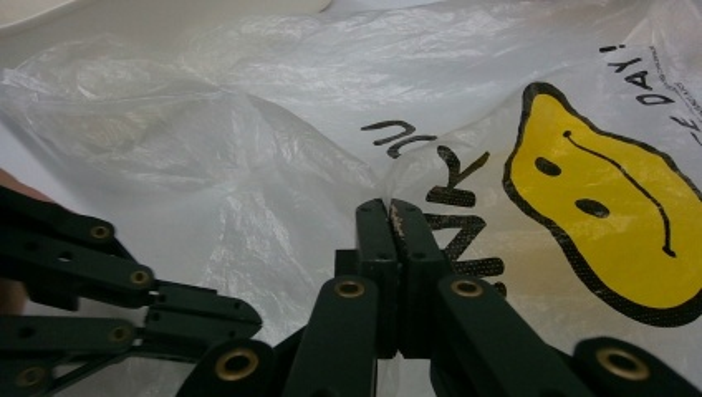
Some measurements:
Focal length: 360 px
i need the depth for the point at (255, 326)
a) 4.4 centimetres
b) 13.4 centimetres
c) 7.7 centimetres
b
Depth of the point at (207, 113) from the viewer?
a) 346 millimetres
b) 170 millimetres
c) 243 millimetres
c
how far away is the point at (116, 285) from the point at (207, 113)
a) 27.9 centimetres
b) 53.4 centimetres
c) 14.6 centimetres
c
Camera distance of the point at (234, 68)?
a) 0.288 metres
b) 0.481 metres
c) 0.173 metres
a
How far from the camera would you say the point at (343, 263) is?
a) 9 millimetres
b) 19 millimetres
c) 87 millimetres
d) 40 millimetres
c
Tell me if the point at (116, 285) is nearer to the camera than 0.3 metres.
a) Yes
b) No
a
